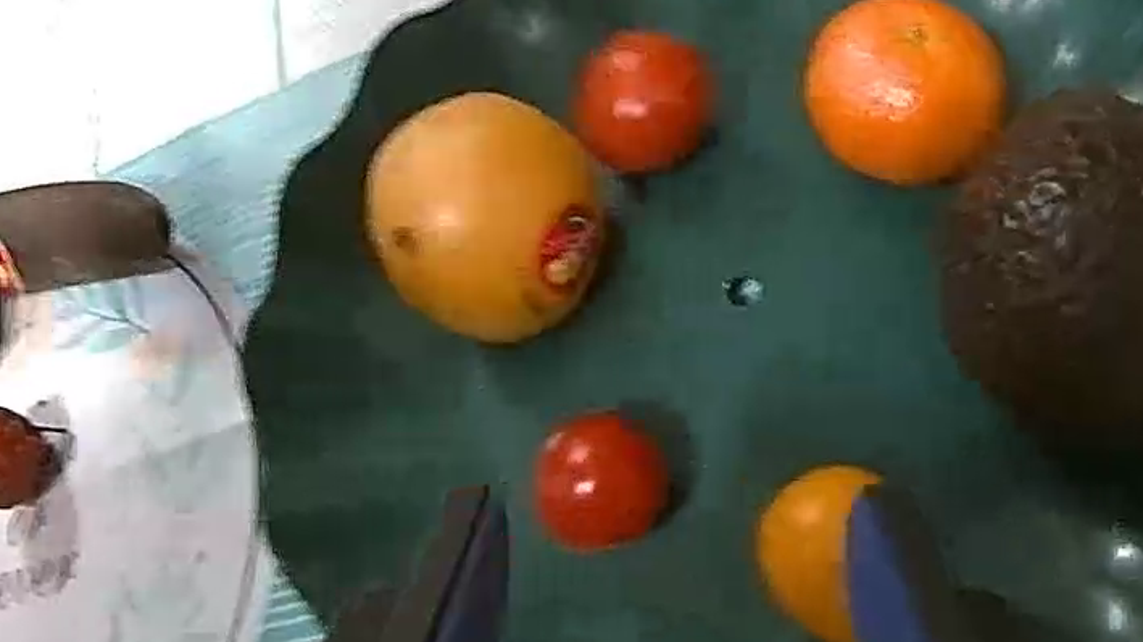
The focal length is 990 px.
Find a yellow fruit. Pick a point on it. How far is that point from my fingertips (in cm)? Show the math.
Where the fingertips would meet: at (683, 523), depth ≈ 12.9 cm
Yellow fruit: at (487, 223), depth ≈ 19.9 cm
Ahead = object depth - fingertip depth = 19.9 - 12.9 = 7.0 cm
Right of the fingertips ≈ -3.9 cm
Down from the fingertips ≈ -4.2 cm
Straight-line distance = √(ahead² + right² + down²) = √(7.0² + (-3.9)² + (-4.2)²) = 9.0 cm
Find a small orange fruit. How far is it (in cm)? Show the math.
Pixel: (898, 70)
Opposite edges: (803, 89), (1005, 89)
Apparent size = 1005 - 803 = 202 px
Physical size ≈ 4.5 cm
Distance = focal length · physical size / apparent size = 990 · 4.5 / 202 = 22.1 cm
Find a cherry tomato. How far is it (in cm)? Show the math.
Pixel: (603, 478)
Opposite edges: (536, 494), (666, 465)
Apparent size = √((666 - 536)² + (494 - 465)²) = 133 px
Physical size ≈ 2.7 cm
Distance = focal length · physical size / apparent size = 990 · 2.7 / 133 = 20.1 cm
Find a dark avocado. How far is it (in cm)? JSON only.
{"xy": [1087, 244], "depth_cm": 16.2}
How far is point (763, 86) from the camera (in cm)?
24.7
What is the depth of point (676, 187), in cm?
24.0
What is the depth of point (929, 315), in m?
0.212
